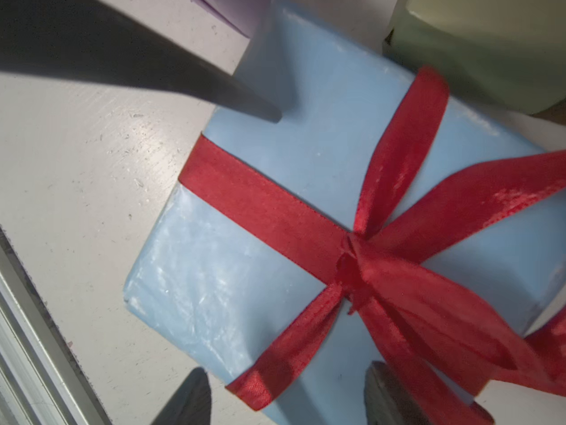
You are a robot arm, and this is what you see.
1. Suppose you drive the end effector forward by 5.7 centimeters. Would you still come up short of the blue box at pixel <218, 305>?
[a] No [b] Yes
[a]
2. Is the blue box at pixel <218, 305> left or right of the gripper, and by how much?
Left: 0.7 inches.
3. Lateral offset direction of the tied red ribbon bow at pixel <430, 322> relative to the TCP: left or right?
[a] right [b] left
[a]
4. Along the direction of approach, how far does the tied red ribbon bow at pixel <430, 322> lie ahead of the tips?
0.4 inches.
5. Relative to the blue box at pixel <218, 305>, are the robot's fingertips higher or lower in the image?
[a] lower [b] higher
[a]
